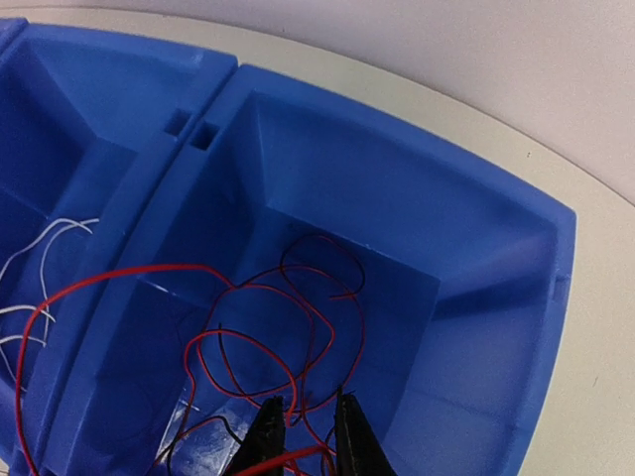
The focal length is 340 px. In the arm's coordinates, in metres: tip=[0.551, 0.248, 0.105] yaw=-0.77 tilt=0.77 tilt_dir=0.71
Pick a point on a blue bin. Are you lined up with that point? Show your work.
Blue bin: pixel (463, 248)
Going straight down, the gripper lands at: (294, 379)
Error right in the picture ~ 0.084 m
Error up in the picture ~ 0.065 m
Picture right, in the arm's axes = (cos(yaw), sin(yaw)) = (cos(-0.77), sin(-0.77)) = (0.718, -0.696)
Picture up, in the arm's axes = (-sin(yaw), cos(yaw)) = (0.696, 0.718)
Move = error right * picture right + error up * picture up = 0.084 * (0.718, -0.696) + 0.065 * (0.696, 0.718) = (0.106, -0.012) m
New position = tip + move = (0.551, 0.248) + (0.106, -0.012) = (0.657, 0.236) m
Length of the move = sqrt(0.106**2 + (-0.012)**2) = 0.107 m
Lined up (within 0.02 m)? 0.107 >= 0.02, so no
